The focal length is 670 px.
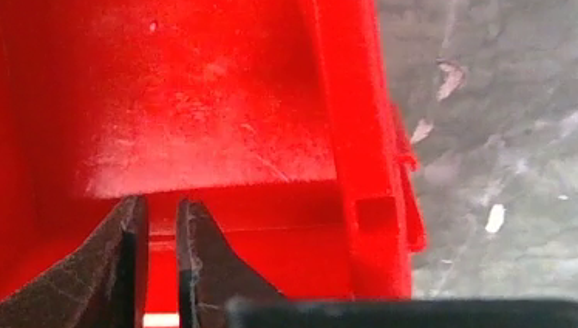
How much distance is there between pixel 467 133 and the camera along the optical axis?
19.0cm

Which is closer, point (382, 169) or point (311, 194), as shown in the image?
point (382, 169)

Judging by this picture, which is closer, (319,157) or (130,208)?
(130,208)

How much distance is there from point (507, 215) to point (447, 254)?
0.020 m

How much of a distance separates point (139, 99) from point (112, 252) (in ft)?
0.314

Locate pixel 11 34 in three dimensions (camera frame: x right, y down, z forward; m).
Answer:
(-0.082, -0.038, 0.187)

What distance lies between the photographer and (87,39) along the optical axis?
0.187 m

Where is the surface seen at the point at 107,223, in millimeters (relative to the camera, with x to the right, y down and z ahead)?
(-34, 11, 122)

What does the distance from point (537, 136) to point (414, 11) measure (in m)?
0.046

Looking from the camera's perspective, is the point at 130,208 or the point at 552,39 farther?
the point at 552,39

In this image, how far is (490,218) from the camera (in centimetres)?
19.6

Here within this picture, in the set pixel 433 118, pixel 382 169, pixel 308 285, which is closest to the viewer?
pixel 382 169

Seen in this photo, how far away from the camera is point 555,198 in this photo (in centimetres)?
19.3

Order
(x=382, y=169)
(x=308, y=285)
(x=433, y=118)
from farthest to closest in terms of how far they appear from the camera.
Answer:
(x=433, y=118)
(x=308, y=285)
(x=382, y=169)

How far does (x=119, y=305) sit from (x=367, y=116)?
5.4 cm

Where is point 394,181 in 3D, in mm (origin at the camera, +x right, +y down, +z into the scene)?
(19, 3, 127)

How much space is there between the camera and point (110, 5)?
7.24 inches

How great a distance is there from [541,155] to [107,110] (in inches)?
4.76

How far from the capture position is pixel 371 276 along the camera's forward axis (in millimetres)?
135

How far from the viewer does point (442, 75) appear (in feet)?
0.612

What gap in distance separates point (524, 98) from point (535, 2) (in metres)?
0.025

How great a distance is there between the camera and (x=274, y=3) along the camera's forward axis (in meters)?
0.181

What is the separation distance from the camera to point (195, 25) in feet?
0.605
